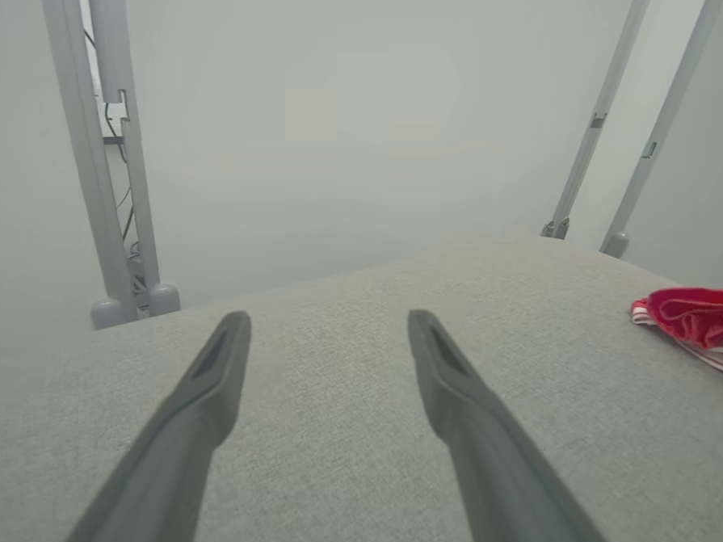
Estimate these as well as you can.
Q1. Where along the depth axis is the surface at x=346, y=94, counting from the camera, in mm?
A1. 616

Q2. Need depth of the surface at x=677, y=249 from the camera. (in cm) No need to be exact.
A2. 92

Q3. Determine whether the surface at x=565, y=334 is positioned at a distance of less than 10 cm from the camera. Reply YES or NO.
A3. NO

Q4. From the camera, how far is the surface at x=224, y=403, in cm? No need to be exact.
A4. 7

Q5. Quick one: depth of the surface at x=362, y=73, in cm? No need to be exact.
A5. 62

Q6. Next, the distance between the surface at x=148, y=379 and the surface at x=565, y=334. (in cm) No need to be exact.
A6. 32

